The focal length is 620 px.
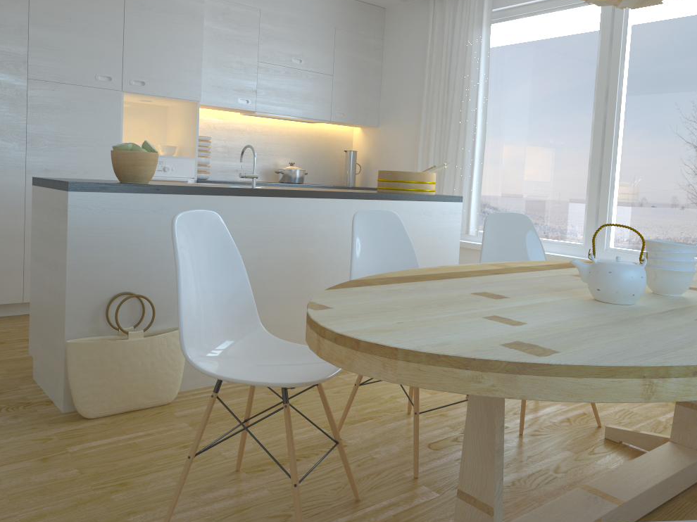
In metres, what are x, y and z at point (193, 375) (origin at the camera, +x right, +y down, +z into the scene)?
(-0.72, 0.53, 2.95)

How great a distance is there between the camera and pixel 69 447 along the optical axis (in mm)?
2292

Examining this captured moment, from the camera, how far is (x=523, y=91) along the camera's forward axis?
16.1 feet

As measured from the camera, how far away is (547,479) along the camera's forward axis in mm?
2255

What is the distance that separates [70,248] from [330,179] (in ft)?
13.0

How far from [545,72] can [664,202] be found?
1356mm

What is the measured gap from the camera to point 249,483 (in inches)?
83.0

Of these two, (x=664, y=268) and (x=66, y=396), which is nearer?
(x=664, y=268)

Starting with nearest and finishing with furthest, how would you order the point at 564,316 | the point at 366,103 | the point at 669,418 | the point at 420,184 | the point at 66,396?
the point at 564,316, the point at 66,396, the point at 669,418, the point at 420,184, the point at 366,103

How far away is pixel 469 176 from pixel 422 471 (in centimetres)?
334

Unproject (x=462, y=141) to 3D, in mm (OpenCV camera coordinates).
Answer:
(958, -998, 5162)

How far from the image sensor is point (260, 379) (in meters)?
1.72

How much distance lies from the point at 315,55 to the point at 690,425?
429cm

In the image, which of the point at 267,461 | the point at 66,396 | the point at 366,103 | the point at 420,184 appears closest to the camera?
the point at 267,461

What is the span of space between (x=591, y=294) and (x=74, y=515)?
64.1 inches

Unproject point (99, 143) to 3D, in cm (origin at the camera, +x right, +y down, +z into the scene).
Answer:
(-172, -81, 425)

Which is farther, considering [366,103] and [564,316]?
[366,103]

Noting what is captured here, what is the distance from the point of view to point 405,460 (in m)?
2.34

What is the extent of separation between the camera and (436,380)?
1102mm

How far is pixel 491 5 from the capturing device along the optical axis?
4956 mm

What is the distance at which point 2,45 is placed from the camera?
12.4 feet

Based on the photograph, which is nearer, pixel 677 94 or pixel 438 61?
pixel 677 94

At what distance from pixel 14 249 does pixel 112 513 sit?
2.71 metres
